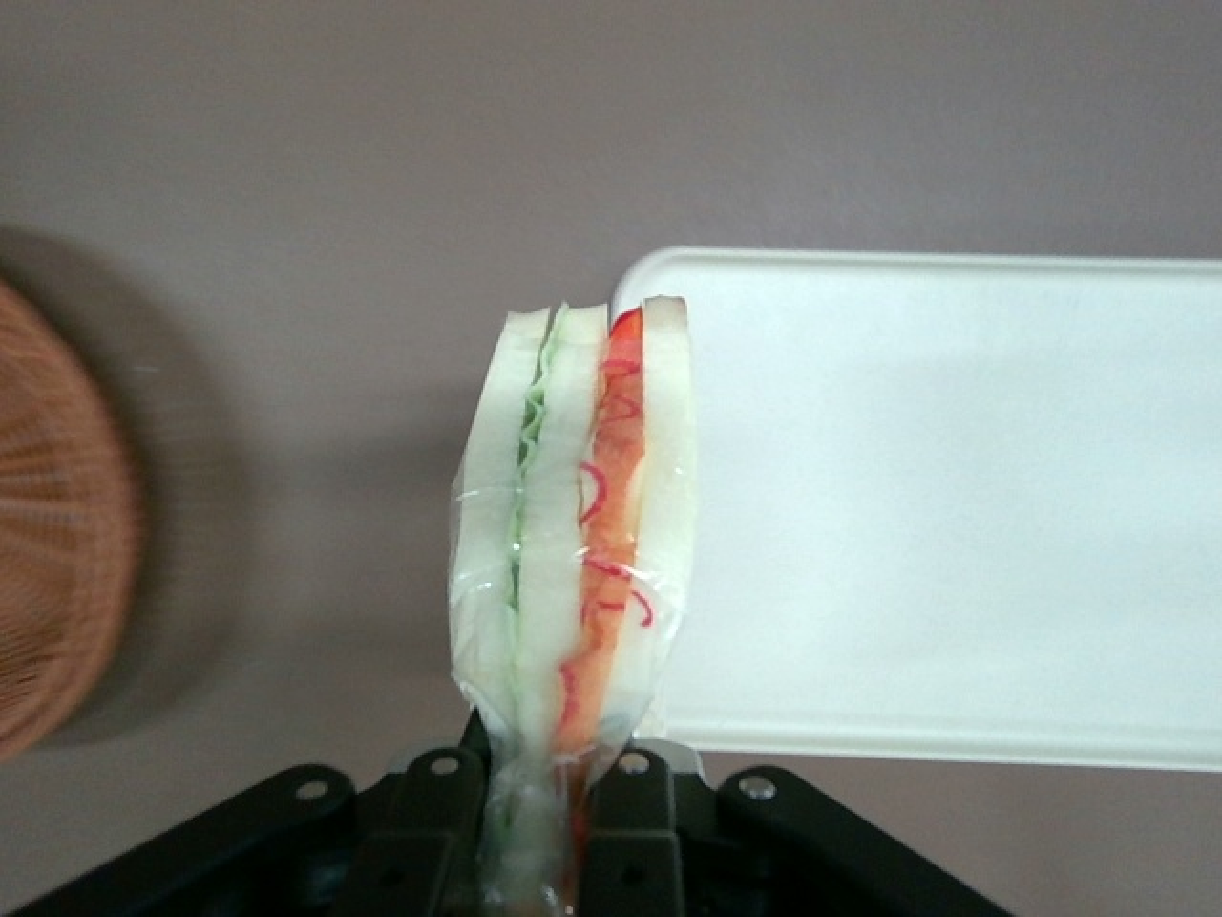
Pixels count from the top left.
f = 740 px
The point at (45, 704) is 5.6 centimetres above the table.
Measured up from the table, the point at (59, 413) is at 5.0 centimetres.
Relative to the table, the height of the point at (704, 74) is 0.0 centimetres.
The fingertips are 23.0 centimetres off the table.
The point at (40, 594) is 1.6 centimetres above the table.
